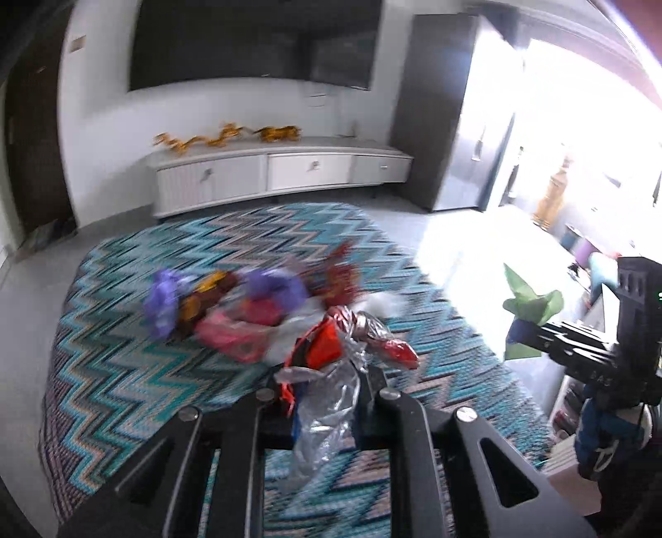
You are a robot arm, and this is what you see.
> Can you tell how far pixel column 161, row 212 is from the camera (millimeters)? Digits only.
1082
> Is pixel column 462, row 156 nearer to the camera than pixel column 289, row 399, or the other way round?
pixel column 289, row 399
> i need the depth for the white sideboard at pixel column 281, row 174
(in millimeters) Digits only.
1350
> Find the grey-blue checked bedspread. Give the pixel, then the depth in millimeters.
not in this picture
